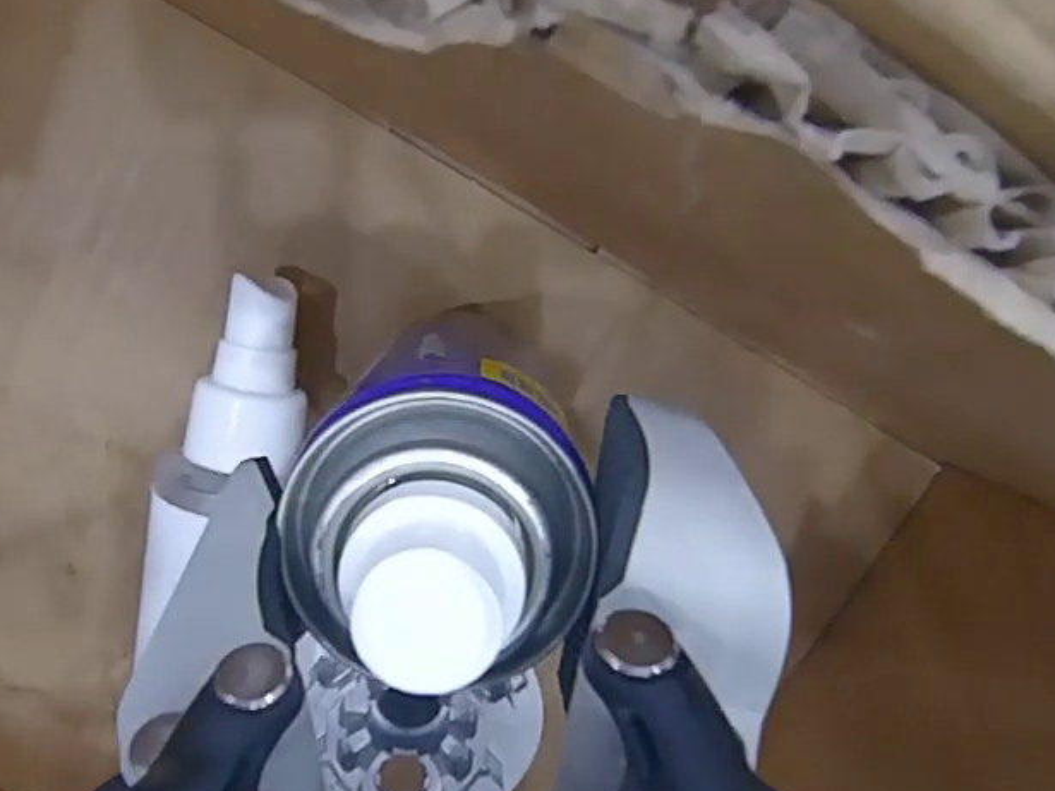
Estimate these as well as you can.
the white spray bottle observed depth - 18.8 cm.
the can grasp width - 4.4 cm.
